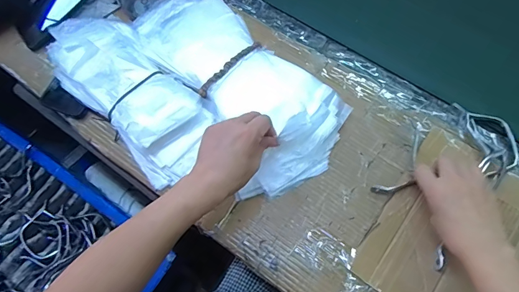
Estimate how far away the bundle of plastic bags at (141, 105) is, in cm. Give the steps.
Edges: (54, 26), (188, 173)
Real size ≈ 29.5 cm
Size in the image = √((188 - 54)² + (173 - 26)²) = 199 px
Focal length ≈ 380 px
Distance = focal length × real size / size in the image = 380 × 29.5 / 199 = 56.3 cm
